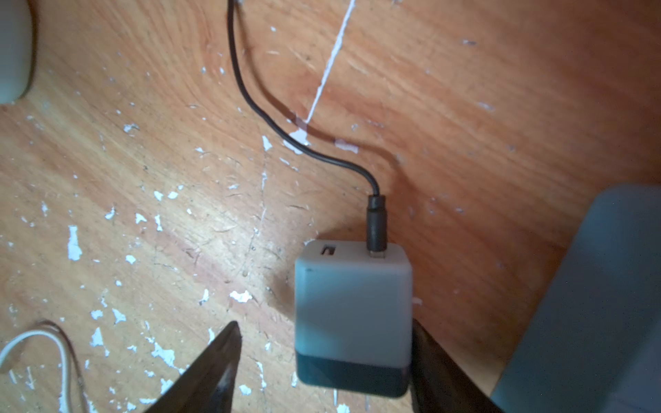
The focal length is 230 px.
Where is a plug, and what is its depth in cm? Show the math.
Position in the image: (354, 290)
Edges: (295, 317), (411, 319)
Apparent span = √((411 - 295)² + (319 - 317)²) = 116 px
Physical span ≈ 3.9 cm
Distance from the camera = focal length · physical span / apparent span = 230 · 3.9 / 116 = 7.7 cm
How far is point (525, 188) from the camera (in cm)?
8.6
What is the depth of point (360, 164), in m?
0.10
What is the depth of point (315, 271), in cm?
8.0
